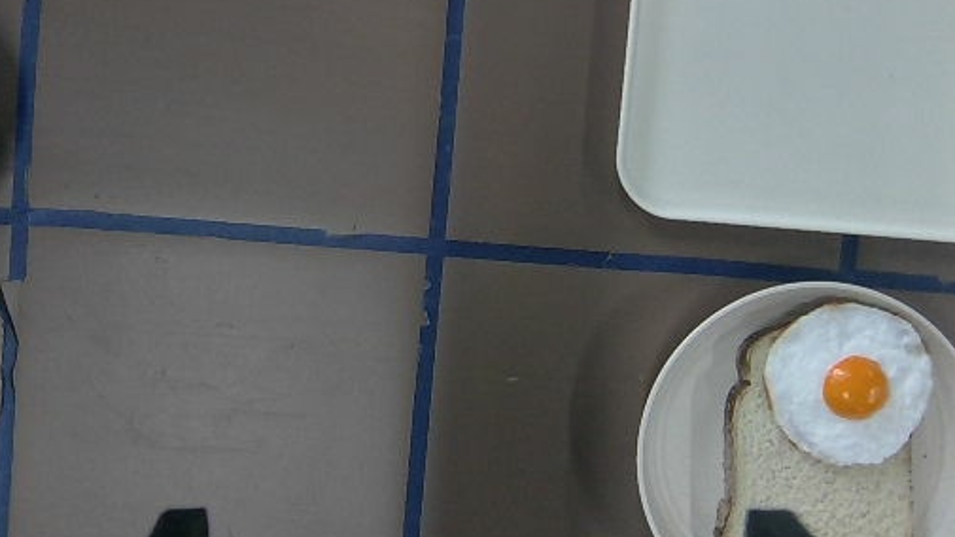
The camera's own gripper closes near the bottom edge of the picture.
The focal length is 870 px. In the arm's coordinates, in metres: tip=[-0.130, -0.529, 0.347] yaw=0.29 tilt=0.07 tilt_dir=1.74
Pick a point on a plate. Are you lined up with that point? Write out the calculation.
Plate: pixel (681, 441)
Going straight down, the gripper lands at: (419, 294)
Offset right in the image ≈ 0.150 m
Offset up in the image ≈ -0.086 m
Image right, in the arm's axes = (cos(yaw), sin(yaw)) = (cos(0.29), sin(0.29)) = (0.958, 0.286)
Image up, in the arm's axes = (-sin(yaw), cos(yaw)) = (-0.286, 0.958)
Move = offset right × image right + offset up × image up = 0.150 × (0.958, 0.286) + (-0.086) × (-0.286, 0.958) = (0.168, -0.039) m
New position = tip + move = (-0.130, -0.529) + (0.168, -0.039) = (0.038, -0.568) m
Length of the move = √(0.168² + (-0.039)²) = 0.172 m
Lined up (within 0.02 m)? 0.172 ≥ 0.02, so no
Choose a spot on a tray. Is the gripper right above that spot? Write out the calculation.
Tray: pixel (816, 61)
Going straight down, the gripper lands at: (419, 294)
Offset right in the image ≈ 0.230 m
Offset up in the image ≈ 0.132 m
Image right, in the arm's axes = (cos(yaw), sin(yaw)) = (cos(0.29), sin(0.29)) = (0.958, 0.286)
Image up, in the arm's axes = (-sin(yaw), cos(yaw)) = (-0.286, 0.958)
Move = offset right × image right + offset up × image up = 0.230 × (0.958, 0.286) + 0.132 × (-0.286, 0.958) = (0.183, 0.192) m
New position = tip + move = (-0.130, -0.529) + (0.183, 0.192) = (0.053, -0.337) m
Length of the move = √(0.183² + 0.192²) = 0.265 m
Lined up (within 0.02 m)? 0.265 ≥ 0.02, so no
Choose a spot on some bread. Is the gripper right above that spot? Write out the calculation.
Bread: pixel (857, 507)
Going straight down, the gripper lands at: (419, 294)
Offset right in the image ≈ 0.245 m
Offset up in the image ≈ -0.122 m
Image right, in the arm's axes = (cos(yaw), sin(yaw)) = (cos(0.29), sin(0.29)) = (0.958, 0.286)
Image up, in the arm's axes = (-sin(yaw), cos(yaw)) = (-0.286, 0.958)
Move = offset right × image right + offset up × image up = 0.245 × (0.958, 0.286) + (-0.122) × (-0.286, 0.958) = (0.270, -0.047) m
New position = tip + move = (-0.130, -0.529) + (0.270, -0.047) = (0.140, -0.576) m
Length of the move = √(0.270² + (-0.047)²) = 0.274 m
Lined up (within 0.02 m)? 0.274 ≥ 0.02, so no
